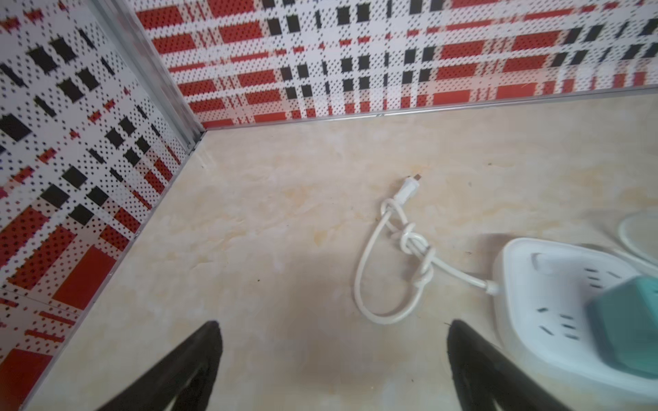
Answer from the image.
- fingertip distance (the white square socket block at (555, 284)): 19.8 cm
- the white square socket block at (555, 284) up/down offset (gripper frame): 4.9 cm down
